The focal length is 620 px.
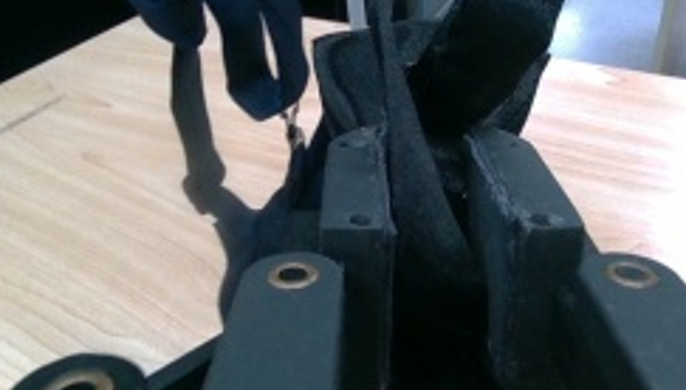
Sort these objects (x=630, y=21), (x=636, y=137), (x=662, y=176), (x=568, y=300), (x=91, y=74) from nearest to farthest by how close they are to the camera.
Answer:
(x=568, y=300) < (x=662, y=176) < (x=636, y=137) < (x=91, y=74) < (x=630, y=21)

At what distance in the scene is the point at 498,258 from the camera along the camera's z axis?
0.082 metres

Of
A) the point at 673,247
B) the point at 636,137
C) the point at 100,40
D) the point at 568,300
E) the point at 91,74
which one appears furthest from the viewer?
the point at 100,40

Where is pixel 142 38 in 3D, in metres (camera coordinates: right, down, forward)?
(-0.184, -0.145, 0.567)

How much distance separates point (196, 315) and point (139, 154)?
15.6 centimetres

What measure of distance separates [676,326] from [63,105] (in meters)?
0.494

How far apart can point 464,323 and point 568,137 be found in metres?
0.313

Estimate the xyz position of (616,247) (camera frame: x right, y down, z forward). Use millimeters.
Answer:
(135, 26, 298)

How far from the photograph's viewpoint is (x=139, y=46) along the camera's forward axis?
55.2 cm

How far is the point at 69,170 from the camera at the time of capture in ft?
1.332

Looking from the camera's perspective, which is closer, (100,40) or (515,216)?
(515,216)

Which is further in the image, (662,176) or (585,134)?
(585,134)

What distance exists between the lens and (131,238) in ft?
1.137

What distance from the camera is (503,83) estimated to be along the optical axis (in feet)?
0.381

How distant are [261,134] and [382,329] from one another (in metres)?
0.343

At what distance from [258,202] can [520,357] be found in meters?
0.287

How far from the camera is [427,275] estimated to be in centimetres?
8.9

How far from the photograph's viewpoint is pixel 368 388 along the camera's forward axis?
8.3 cm

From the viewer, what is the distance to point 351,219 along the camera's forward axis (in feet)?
0.262

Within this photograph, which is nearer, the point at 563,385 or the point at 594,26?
the point at 563,385

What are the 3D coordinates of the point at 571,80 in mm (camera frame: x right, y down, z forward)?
(163, -82, 424)

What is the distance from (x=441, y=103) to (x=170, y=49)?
46.3 cm

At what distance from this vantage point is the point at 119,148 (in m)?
0.421
